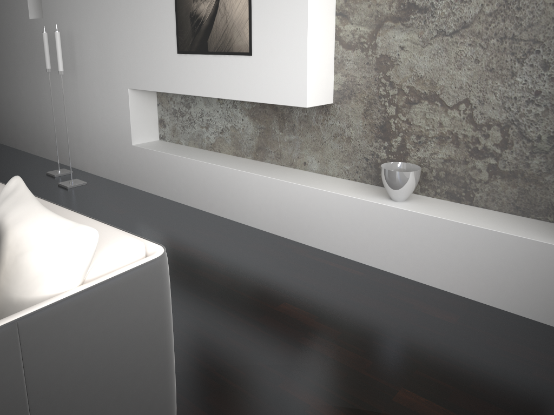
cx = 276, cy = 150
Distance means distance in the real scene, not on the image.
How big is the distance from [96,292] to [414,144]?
2011 mm

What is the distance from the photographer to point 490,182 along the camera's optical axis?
2490 mm

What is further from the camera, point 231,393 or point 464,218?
point 464,218

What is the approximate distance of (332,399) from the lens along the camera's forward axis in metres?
1.71

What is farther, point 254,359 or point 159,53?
point 159,53

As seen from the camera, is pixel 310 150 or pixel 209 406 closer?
pixel 209 406

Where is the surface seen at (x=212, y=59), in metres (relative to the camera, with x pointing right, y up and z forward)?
(-0.44, 0.63, 3.27)

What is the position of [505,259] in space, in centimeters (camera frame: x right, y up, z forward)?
(107, -51, 223)

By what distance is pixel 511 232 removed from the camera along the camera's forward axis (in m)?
2.22

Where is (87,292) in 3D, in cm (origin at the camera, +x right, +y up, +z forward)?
(-47, -35, 118)

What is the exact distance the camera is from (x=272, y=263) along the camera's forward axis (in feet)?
9.03

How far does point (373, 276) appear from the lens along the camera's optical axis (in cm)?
260

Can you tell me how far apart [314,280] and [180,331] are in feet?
2.55

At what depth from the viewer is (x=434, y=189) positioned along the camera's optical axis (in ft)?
8.84

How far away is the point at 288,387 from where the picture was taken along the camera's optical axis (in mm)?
1771

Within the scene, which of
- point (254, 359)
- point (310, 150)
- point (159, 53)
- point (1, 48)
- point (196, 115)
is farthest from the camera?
point (1, 48)

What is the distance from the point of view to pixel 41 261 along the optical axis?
1.18m

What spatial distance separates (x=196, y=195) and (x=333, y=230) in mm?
1251

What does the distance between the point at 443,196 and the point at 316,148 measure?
2.90ft

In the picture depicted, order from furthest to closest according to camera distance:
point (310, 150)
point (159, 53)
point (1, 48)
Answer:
point (1, 48), point (159, 53), point (310, 150)

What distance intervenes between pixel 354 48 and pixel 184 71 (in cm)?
130

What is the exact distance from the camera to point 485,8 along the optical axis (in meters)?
2.36

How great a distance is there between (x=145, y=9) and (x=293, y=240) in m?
2.08
